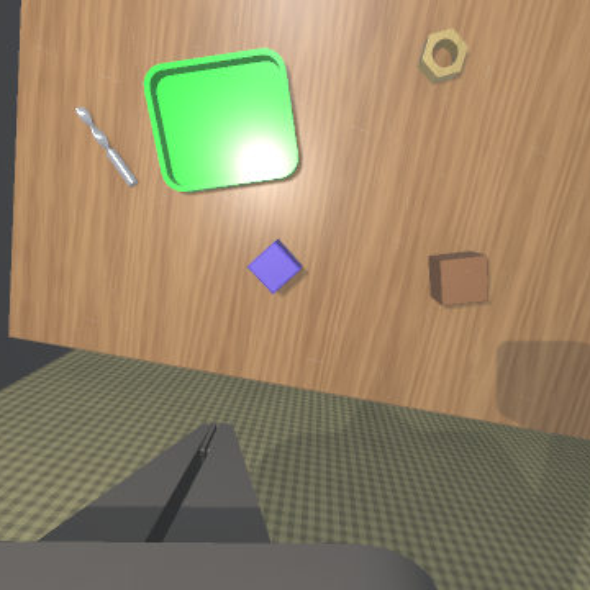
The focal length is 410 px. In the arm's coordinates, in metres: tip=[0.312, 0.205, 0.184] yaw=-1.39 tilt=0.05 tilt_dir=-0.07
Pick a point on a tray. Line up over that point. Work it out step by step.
Tray: pixel (222, 120)
Spot straight below the gripper: (283, 298)
Offset right in the picture ≈ -0.049 m
Offset up in the picture ≈ 0.155 m
Picture right, in the arm's axes = (cos(yaw), sin(yaw)) = (cos(-1.39), sin(-1.39)) = (0.180, -0.984)
Picture up, in the arm's axes = (-sin(yaw), cos(yaw)) = (0.984, 0.180)
Move = offset right · picture right + offset up · picture up = -0.049 · (0.180, -0.984) + 0.155 · (0.984, 0.180) = (0.144, 0.076) m
Goal = tip + move = (0.312, 0.205) + (0.144, 0.076) = (0.456, 0.281) m
Distance to move = √(0.144² + 0.076²) = 0.163 m
Lined up already (within 0.02 m)? 0.163 ≥ 0.02, so no
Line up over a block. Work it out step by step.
Block: pixel (274, 266)
Spot straight below the gripper: (283, 298)
Offset right in the picture ≈ -0.004 m
Offset up in the picture ≈ 0.034 m
Picture right, in the arm's axes = (cos(yaw), sin(yaw)) = (cos(-1.39), sin(-1.39)) = (0.180, -0.984)
Picture up, in the arm's axes = (-sin(yaw), cos(yaw)) = (0.984, 0.180)
Move = offset right · picture right + offset up · picture up = -0.004 · (0.180, -0.984) + 0.034 · (0.984, 0.180) = (0.033, 0.010) m
Goal = tip + move = (0.312, 0.205) + (0.033, 0.010) = (0.345, 0.215) m
Distance to move = √(0.033² + 0.010²) = 0.034 m
Lined up already (within 0.02 m)? 0.034 ≥ 0.02, so no
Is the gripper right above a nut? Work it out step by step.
Nut: pixel (451, 46)
Spot straight below the gripper: (283, 298)
Offset right in the picture ≈ 0.141 m
Offset up in the picture ≈ 0.209 m
Picture right, in the arm's axes = (cos(yaw), sin(yaw)) = (cos(-1.39), sin(-1.39)) = (0.180, -0.984)
Picture up, in the arm's axes = (-sin(yaw), cos(yaw)) = (0.984, 0.180)
Move = offset right · picture right + offset up · picture up = 0.141 · (0.180, -0.984) + 0.209 · (0.984, 0.180) = (0.231, -0.101) m
Goal = tip + move = (0.312, 0.205) + (0.231, -0.101) = (0.543, 0.104) m
Distance to move = √(0.231² + (-0.101)²) = 0.252 m
Lined up (within 0.02 m)? 0.252 ≥ 0.02, so no
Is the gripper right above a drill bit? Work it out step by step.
Drill bit: pixel (105, 145)
Spot straight below the gripper: (283, 298)
Offset right in the picture ≈ -0.147 m
Offset up in the picture ≈ 0.135 m
Picture right, in the arm's axes = (cos(yaw), sin(yaw)) = (cos(-1.39), sin(-1.39)) = (0.180, -0.984)
Picture up, in the arm's axes = (-sin(yaw), cos(yaw)) = (0.984, 0.180)
Move = offset right · picture right + offset up · picture up = -0.147 · (0.180, -0.984) + 0.135 · (0.984, 0.180) = (0.106, 0.169) m
Goal = tip + move = (0.312, 0.205) + (0.106, 0.169) = (0.418, 0.374) m
Distance to move = √(0.106² + 0.169²) = 0.199 m
Lined up (within 0.02 m)? 0.199 ≥ 0.02, so no
